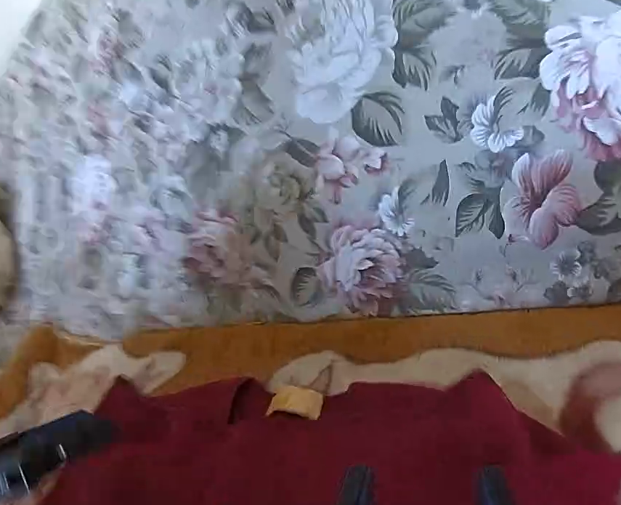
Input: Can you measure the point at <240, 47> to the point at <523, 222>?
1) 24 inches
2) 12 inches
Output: 2)
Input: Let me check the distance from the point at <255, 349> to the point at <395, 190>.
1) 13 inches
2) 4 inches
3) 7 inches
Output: 3)
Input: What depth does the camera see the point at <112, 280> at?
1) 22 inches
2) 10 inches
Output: 1)
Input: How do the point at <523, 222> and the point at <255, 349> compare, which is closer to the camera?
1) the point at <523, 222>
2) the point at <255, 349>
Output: 1)
